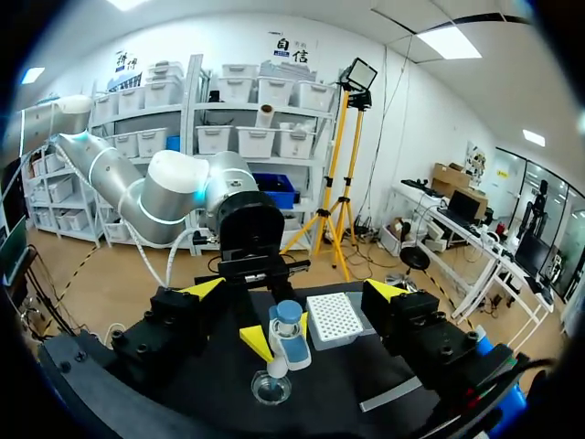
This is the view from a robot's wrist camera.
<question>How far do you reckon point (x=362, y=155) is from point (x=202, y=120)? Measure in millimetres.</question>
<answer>1811 mm</answer>
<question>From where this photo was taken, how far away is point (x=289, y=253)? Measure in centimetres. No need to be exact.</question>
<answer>198 cm</answer>
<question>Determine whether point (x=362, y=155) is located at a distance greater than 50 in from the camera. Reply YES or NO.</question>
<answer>YES</answer>
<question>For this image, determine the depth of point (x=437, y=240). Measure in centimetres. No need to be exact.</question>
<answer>221 cm</answer>
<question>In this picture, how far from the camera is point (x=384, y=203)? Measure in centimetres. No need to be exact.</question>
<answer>254 cm</answer>
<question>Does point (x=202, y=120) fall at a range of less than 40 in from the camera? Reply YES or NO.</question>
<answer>NO</answer>
